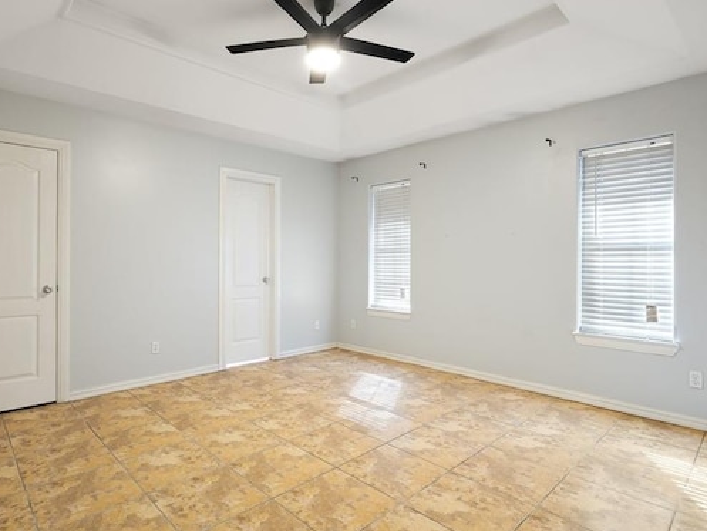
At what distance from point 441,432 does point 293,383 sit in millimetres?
1658

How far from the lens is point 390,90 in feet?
14.9

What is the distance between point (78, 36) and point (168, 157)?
1.30m

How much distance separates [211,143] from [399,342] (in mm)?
3214

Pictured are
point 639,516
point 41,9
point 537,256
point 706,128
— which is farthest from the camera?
point 537,256

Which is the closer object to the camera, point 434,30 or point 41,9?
point 41,9

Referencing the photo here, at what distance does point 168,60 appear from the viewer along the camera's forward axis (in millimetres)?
3583

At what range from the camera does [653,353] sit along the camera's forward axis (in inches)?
138

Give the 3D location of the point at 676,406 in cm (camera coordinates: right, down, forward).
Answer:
(245, 108, 342)

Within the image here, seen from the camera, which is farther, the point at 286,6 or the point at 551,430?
the point at 551,430

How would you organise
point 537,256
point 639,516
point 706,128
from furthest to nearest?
point 537,256, point 706,128, point 639,516

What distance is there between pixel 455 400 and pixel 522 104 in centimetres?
269

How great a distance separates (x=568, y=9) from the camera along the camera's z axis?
285 cm

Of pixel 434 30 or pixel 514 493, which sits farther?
pixel 434 30

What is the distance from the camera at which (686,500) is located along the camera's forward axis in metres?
2.34

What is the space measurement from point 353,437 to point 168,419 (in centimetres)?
147

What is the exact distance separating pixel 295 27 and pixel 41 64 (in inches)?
76.1

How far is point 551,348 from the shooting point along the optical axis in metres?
4.06

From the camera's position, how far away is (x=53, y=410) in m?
3.26

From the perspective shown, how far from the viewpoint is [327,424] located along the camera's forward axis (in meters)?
3.17

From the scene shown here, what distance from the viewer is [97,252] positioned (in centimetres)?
369

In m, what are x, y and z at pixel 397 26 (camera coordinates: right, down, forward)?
(0.34, -1.90, 3.41)

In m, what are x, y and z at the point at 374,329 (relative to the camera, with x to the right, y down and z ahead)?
(0.26, 0.84, 5.54)
